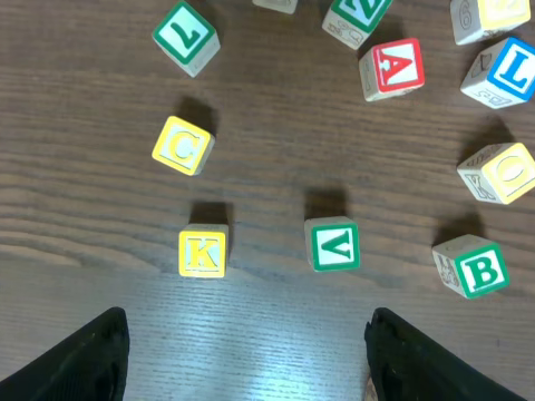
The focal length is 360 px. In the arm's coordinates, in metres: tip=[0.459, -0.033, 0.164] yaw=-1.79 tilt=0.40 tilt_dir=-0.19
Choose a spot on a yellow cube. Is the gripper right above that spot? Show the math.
Yellow cube: pixel (186, 143)
Spot straight below the gripper: (246, 233)
Error right in the image: about -0.037 m
Error up in the image: about 0.061 m
Image right, in the arm's axes = (cos(yaw), sin(yaw)) = (cos(-1.79), sin(-1.79)) = (-0.217, -0.976)
Image up, in the arm's axes = (-sin(yaw), cos(yaw)) = (0.976, -0.217)
Move = error right * image right + error up * image up = -0.037 * (-0.217, -0.976) + 0.061 * (0.976, -0.217) = (0.068, 0.023) m
Target = tip + move = (0.459, -0.033) + (0.068, 0.023) = (0.527, -0.010) m
Distance to move = sqrt(0.068^2 + 0.023^2) = 0.072 m
Lined up (within 0.02 m)? 0.072 >= 0.02, so no
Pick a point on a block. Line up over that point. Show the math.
Block: pixel (507, 71)
Spot straight below the gripper: (246, 233)
Error right in the image: about 0.161 m
Error up in the image: about 0.106 m
Image right, in the arm's axes = (cos(yaw), sin(yaw)) = (cos(-1.79), sin(-1.79)) = (-0.217, -0.976)
Image up, in the arm's axes = (-sin(yaw), cos(yaw)) = (0.976, -0.217)
Move = error right * image right + error up * image up = 0.161 * (-0.217, -0.976) + 0.106 * (0.976, -0.217) = (0.069, -0.180) m
Target = tip + move = (0.459, -0.033) + (0.069, -0.180) = (0.528, -0.213) m
Distance to move = sqrt(0.069^2 + (-0.180)^2) = 0.193 m
Lined up before the move (within 0.02 m)? 0.193 >= 0.02, so no
